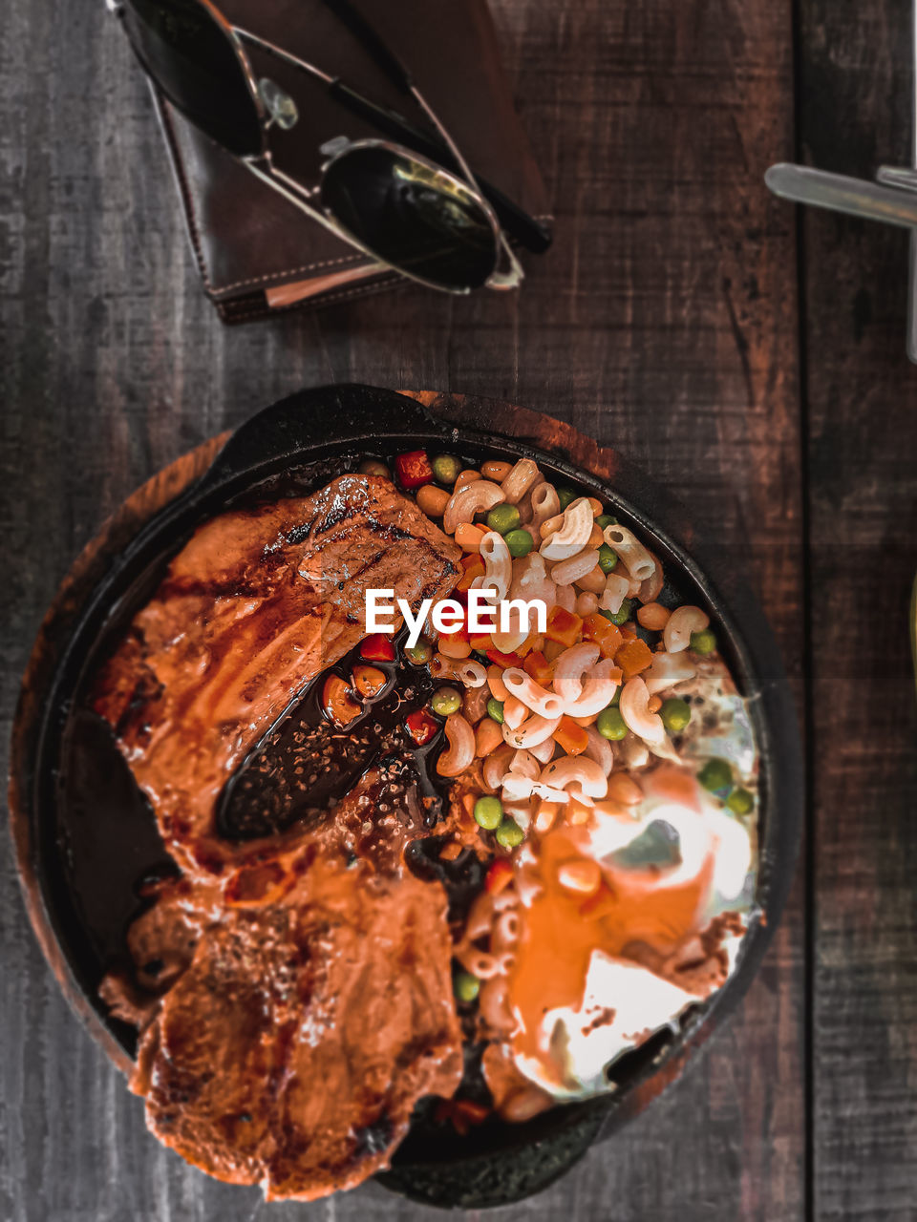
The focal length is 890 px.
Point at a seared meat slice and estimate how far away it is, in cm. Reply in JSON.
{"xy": [254, 641], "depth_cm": 23.3}
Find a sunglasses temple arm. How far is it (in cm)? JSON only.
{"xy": [414, 139], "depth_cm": 27.5}
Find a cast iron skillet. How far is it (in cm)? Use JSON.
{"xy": [127, 837], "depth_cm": 27.8}
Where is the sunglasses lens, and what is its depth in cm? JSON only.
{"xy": [413, 217], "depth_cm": 26.3}
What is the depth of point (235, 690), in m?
0.24
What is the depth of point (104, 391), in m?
0.31
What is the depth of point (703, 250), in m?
0.31
